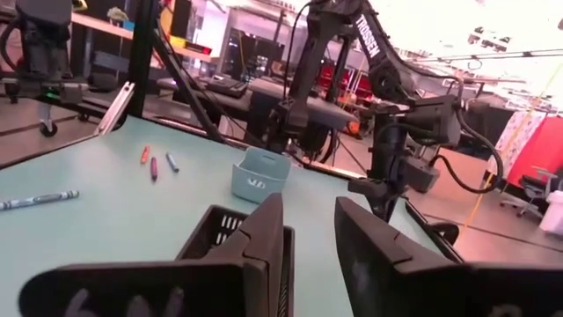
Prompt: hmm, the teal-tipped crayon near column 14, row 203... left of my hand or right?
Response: left

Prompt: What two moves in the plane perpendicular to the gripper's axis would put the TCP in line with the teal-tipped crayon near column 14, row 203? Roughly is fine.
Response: left by 13 in; down by 4 in

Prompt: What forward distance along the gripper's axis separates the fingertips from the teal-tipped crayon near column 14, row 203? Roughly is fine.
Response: 8 in

